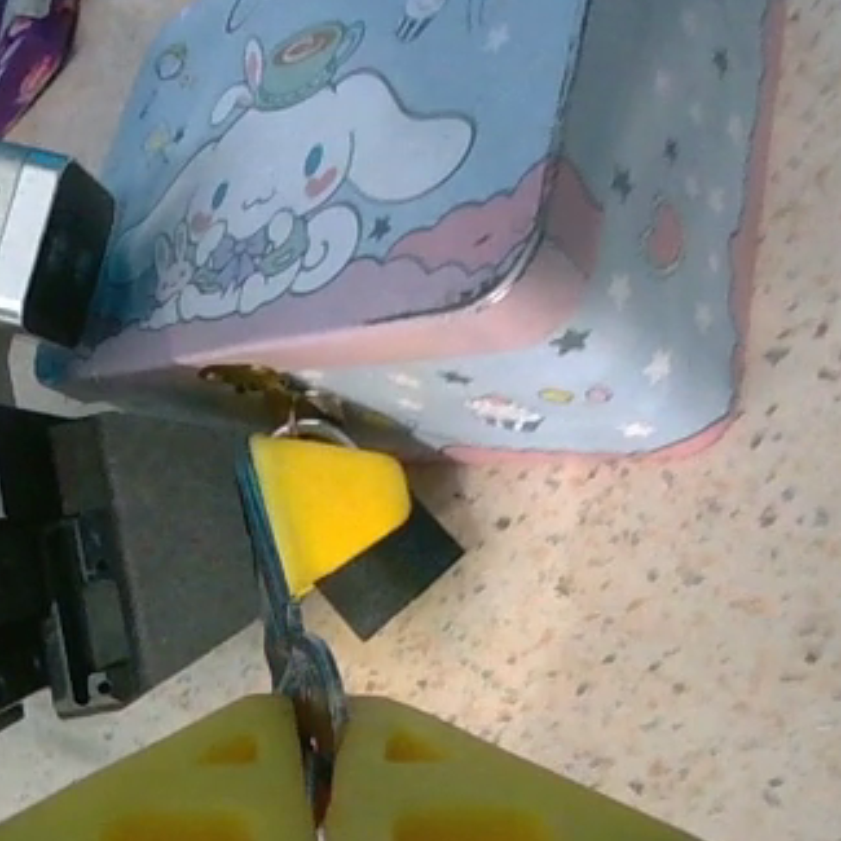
1. what sideways move puts the gripper in line with the tin at (513, 135)?
(A) 1.3 inches right
(B) 1.3 inches left
A
2. I'd like to know the vertical offset, gripper frame, from my fingers' line to the key at (306, 676).
0.4 inches up
3. I need the approach-axis distance from the fingertips to the tin at (513, 135).
(A) 1.4 inches
(B) 2.5 inches
(C) 0.8 inches
(D) 4.2 inches
D
4. In the image seen by the wrist camera, must the arm shift upward or downward to aim at the tin at (513, 135)?
(A) down
(B) up
B
